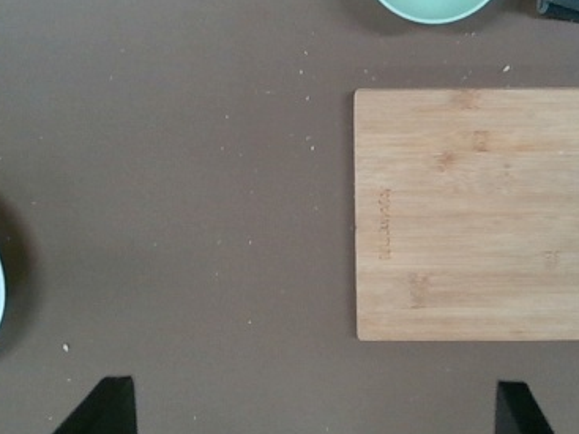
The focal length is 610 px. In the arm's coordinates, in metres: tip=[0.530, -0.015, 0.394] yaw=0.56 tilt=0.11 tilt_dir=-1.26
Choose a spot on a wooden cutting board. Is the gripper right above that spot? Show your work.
Wooden cutting board: pixel (486, 190)
Spot straight below the gripper: (356, 145)
Offset right in the image ~ 0.116 m
Offset up in the image ~ -0.041 m
Image right, in the arm's axes = (cos(yaw), sin(yaw)) = (cos(0.56), sin(0.56)) = (0.847, 0.531)
Image up, in the arm's axes = (-sin(yaw), cos(yaw)) = (-0.531, 0.847)
Move = offset right * image right + offset up * image up = 0.116 * (0.847, 0.531) + (-0.041) * (-0.531, 0.847) = (0.120, 0.027) m
Target = tip + move = (0.530, -0.015) + (0.120, 0.027) = (0.650, 0.012) m
Distance to move = sqrt(0.120**2 + 0.027**2) = 0.123 m
Lined up (within 0.02 m)? 0.123 >= 0.02, so no
